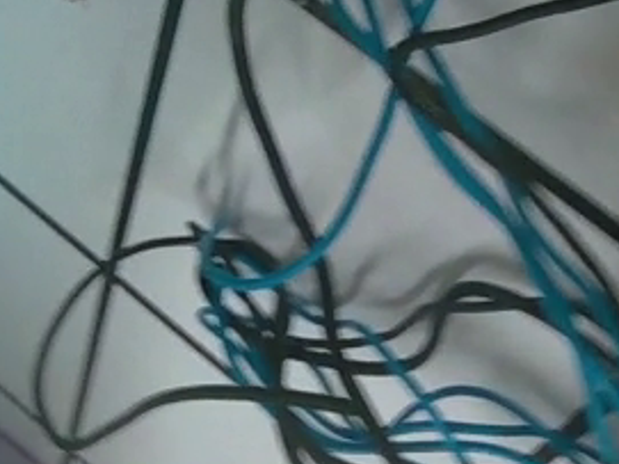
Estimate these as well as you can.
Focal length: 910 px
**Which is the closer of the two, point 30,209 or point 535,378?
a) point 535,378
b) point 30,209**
a

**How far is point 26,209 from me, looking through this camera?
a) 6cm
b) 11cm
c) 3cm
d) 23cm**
d

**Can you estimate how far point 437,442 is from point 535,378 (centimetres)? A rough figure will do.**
3cm

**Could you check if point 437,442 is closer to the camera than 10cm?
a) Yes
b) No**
b

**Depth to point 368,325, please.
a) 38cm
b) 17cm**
b

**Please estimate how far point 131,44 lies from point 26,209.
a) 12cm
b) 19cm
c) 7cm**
c

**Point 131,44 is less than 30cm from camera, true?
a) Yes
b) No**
a

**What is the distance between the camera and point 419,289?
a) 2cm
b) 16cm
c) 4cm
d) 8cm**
b

